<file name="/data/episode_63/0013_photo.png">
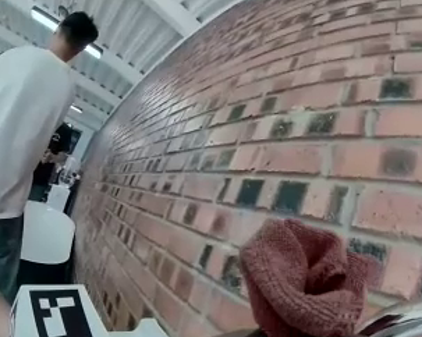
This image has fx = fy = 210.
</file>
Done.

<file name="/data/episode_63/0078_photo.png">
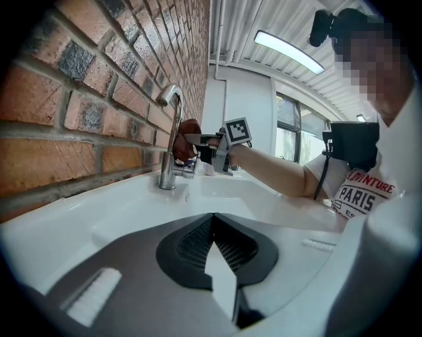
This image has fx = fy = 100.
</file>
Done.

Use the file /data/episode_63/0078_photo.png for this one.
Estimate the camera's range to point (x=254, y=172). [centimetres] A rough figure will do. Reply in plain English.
Depth: 26 cm.

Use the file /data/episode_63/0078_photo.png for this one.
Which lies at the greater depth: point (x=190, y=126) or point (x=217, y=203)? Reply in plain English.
Point (x=217, y=203), it's more distant.

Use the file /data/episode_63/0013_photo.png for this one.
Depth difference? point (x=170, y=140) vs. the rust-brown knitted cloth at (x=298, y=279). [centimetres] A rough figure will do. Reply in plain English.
Close to 67 cm.

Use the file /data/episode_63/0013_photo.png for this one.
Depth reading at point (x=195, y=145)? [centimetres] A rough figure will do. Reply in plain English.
Its depth is about 57 cm.

